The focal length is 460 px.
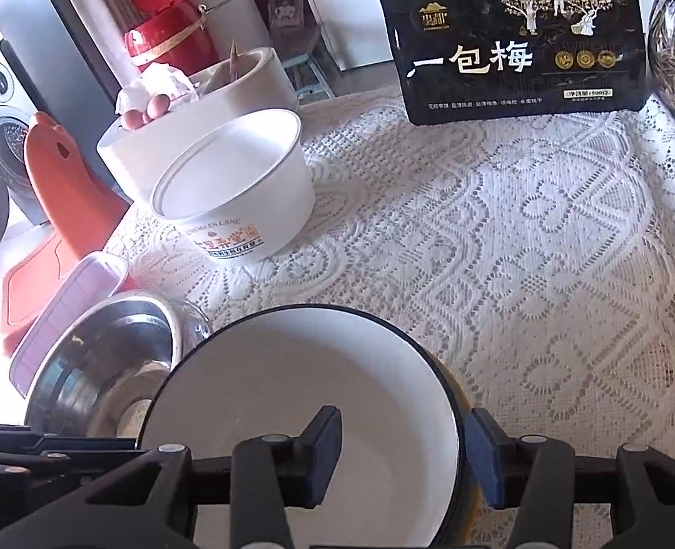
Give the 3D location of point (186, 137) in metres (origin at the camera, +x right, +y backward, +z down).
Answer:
(-0.171, -0.487, -0.153)

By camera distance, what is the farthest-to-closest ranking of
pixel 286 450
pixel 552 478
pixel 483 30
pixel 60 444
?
pixel 483 30 → pixel 60 444 → pixel 286 450 → pixel 552 478

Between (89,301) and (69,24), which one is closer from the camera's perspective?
(89,301)

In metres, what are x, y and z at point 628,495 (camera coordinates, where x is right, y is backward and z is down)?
(0.049, -0.061, 0.037)

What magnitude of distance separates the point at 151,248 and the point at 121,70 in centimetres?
123.5

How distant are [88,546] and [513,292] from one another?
280mm

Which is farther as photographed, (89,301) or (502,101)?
(89,301)

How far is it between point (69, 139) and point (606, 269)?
863 millimetres

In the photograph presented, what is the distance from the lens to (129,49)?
4.123 ft

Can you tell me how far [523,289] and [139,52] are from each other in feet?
4.598

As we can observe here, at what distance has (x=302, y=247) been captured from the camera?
393mm

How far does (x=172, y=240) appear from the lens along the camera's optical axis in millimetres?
484

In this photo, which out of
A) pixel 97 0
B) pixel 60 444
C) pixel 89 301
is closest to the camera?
pixel 60 444

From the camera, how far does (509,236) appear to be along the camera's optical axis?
319 millimetres

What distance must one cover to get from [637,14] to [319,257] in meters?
0.360

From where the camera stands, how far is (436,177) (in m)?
0.388

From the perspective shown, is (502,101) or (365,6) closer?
(502,101)

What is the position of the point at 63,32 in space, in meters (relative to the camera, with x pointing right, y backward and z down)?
(-0.947, -1.214, -0.817)

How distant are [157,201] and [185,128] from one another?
0.425ft

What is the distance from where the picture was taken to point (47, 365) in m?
0.324

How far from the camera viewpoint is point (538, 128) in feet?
1.271

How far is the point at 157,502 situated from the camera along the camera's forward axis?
0.067m

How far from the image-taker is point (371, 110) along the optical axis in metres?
0.516
